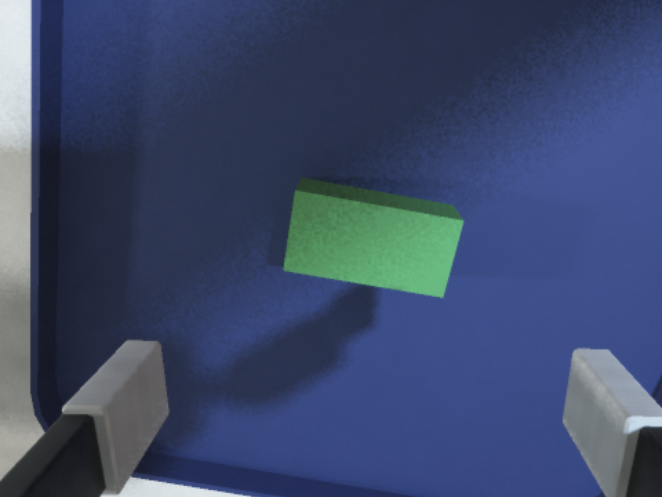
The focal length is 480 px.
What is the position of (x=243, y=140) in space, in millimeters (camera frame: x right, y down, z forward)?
(-35, -44, 192)

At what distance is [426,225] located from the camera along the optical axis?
7.02 inches

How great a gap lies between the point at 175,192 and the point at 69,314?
7.9 cm

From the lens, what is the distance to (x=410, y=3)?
17.1 centimetres

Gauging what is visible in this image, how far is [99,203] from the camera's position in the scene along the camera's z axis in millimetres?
205

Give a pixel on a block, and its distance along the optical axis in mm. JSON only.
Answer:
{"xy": [371, 238], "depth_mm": 181}

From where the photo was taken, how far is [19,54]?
188 millimetres

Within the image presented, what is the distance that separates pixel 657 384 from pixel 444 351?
10.6 cm

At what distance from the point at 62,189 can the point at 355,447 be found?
18.1 cm

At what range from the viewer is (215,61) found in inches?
7.17

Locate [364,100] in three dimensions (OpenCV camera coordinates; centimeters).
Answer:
(1.4, -5.8, 18.4)

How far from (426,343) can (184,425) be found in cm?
12.7

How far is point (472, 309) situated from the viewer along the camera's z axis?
214mm

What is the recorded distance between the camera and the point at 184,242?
0.210 m

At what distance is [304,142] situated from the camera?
19.1 centimetres

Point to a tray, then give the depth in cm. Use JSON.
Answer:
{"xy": [410, 86], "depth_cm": 18.1}
